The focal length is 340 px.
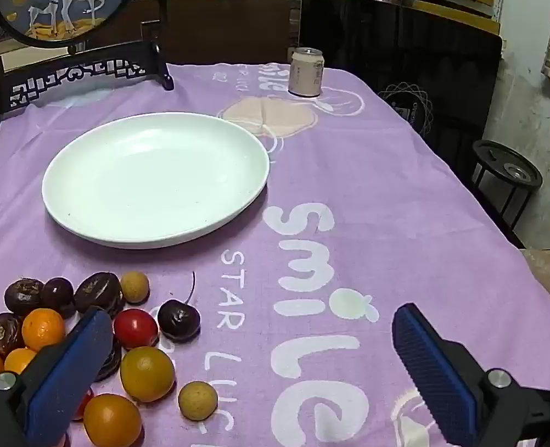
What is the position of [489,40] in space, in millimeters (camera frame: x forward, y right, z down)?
(1142, 994, -811)

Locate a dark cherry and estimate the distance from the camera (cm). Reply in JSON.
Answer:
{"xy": [178, 319], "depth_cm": 22.3}

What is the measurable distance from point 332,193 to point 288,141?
0.126m

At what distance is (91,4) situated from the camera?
47.2 cm

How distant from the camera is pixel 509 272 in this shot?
295 millimetres

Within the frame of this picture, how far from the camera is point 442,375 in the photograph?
7.4cm

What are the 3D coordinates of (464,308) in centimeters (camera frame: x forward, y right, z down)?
(26.6, 17.3, 7.8)

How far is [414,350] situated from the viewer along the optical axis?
93mm

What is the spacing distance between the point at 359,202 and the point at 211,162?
18.3 centimetres

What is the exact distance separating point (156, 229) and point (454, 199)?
0.356 meters

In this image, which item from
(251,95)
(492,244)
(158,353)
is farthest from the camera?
(251,95)

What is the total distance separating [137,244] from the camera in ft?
0.854

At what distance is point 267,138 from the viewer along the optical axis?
47.2cm

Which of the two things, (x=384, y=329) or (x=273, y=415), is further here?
(x=384, y=329)

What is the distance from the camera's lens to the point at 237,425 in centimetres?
18.8

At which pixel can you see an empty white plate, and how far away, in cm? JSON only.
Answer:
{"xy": [78, 211], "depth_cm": 31.2}

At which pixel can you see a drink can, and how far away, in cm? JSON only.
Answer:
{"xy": [306, 72], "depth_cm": 59.2}

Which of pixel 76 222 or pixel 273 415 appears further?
pixel 76 222

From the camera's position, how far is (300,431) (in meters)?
0.188

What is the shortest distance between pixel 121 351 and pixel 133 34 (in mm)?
1282
